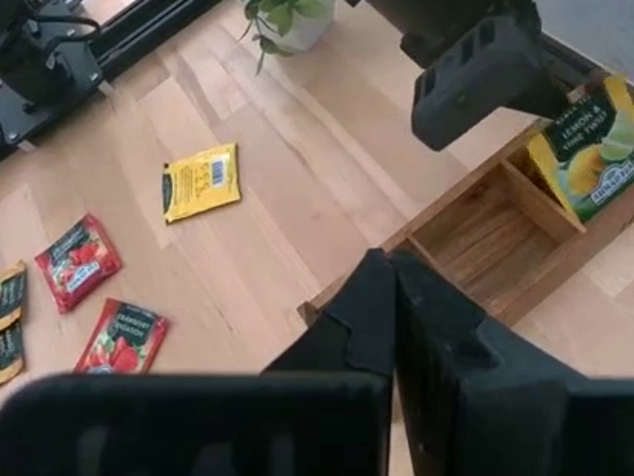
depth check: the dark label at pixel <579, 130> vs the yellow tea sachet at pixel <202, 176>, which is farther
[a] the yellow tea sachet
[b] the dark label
[a] the yellow tea sachet
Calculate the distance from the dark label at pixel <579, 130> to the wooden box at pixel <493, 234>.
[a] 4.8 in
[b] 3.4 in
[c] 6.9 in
[b] 3.4 in
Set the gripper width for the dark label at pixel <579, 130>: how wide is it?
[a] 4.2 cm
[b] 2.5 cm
[b] 2.5 cm
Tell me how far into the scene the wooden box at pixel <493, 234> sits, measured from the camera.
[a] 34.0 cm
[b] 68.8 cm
[a] 34.0 cm
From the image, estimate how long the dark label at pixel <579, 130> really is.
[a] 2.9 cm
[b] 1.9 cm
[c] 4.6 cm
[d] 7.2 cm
[c] 4.6 cm
